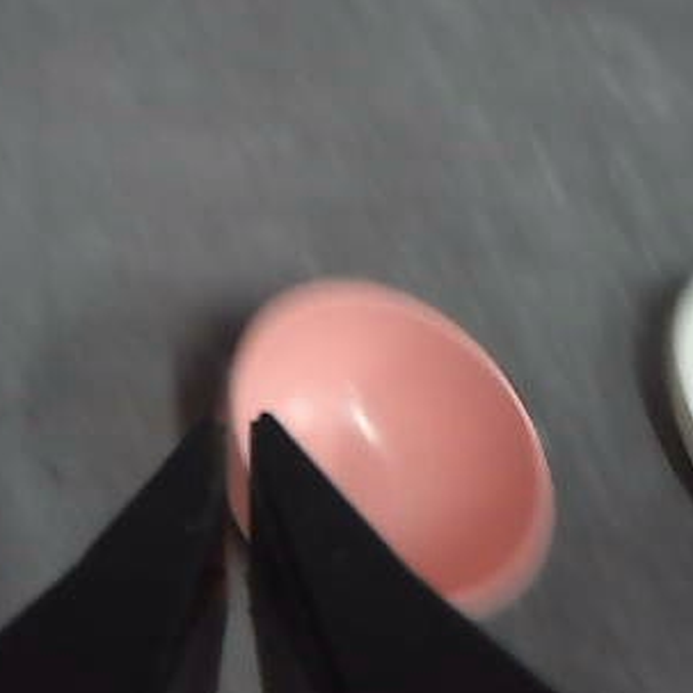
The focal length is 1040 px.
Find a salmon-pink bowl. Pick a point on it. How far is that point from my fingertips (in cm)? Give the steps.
Where the fingertips would meet: pixel (247, 447), depth ~ 12.3 cm
Salmon-pink bowl: pixel (387, 392), depth ~ 40.4 cm
Forward = object depth - fingertip depth = 40.4 - 12.3 = 28.1 cm
Right of the fingertips ~ 5.7 cm
Down from the fingertips ~ 4.6 cm
Straight-line distance = sqrt(forward**2 + right**2 + down**2) = sqrt(28.1**2 + 5.7**2 + 4.6**2) = 29.0 cm
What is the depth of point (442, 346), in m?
0.394
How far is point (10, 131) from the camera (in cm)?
44.1
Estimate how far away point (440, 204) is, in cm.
52.7
